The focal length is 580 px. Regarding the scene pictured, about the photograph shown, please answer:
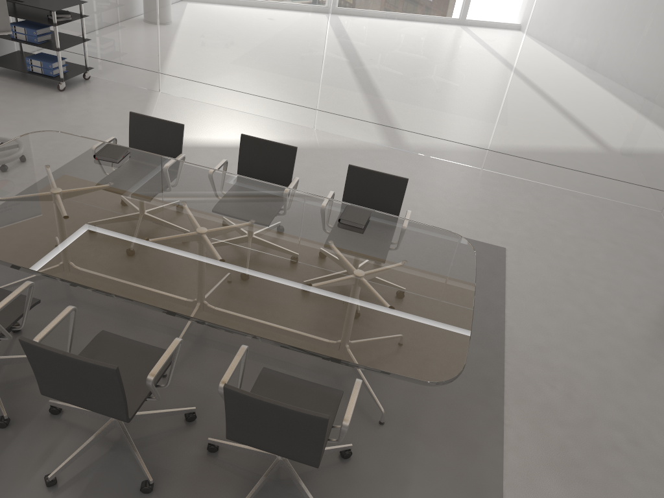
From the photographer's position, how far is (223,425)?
300 cm

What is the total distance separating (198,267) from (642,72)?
15.0 ft

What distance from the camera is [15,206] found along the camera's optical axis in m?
3.11

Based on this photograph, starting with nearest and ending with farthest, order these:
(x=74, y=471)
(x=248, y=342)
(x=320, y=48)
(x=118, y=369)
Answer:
1. (x=118, y=369)
2. (x=74, y=471)
3. (x=248, y=342)
4. (x=320, y=48)

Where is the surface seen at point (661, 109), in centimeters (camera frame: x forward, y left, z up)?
(539, -309, 131)

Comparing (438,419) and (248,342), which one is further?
(248,342)

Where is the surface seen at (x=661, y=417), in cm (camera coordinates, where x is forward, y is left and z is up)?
(349, -200, -103)

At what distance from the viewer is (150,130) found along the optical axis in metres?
4.15

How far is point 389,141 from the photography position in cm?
625

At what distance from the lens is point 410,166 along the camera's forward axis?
595 cm

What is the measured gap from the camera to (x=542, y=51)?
5.40m

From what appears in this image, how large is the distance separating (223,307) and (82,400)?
27.6 inches

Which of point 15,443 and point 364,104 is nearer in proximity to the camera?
point 15,443

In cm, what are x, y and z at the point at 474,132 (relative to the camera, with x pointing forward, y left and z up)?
(596, -148, 121)

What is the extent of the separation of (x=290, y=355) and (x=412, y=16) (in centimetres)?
368

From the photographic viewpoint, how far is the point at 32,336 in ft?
10.9

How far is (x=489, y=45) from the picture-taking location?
5486mm

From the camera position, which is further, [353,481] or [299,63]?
[299,63]

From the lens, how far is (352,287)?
293cm

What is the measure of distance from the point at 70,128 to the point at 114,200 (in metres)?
2.77

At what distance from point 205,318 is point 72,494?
3.24 ft

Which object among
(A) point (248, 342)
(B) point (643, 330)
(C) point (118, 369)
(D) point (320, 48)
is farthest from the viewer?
(D) point (320, 48)

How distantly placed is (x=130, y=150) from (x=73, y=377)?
1932 mm
